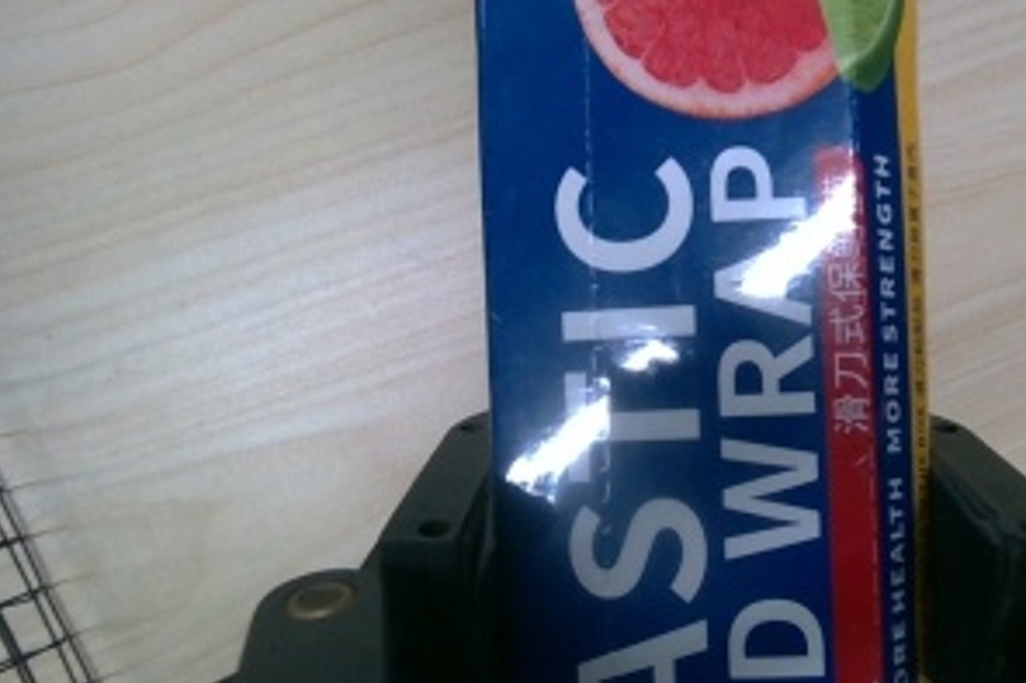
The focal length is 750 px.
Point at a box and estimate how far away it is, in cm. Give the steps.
Position in the image: (705, 199)
Opposite edges: (493, 422), (923, 407)
Apparent size = sqrt((923 - 493)^2 + (422 - 407)^2) = 430 px
Real size ≈ 4.2 cm
Distance = focal length * real size / apparent size = 750 * 4.2 / 430 = 7.3 cm
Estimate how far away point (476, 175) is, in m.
0.191
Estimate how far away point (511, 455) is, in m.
0.072
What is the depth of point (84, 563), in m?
0.184
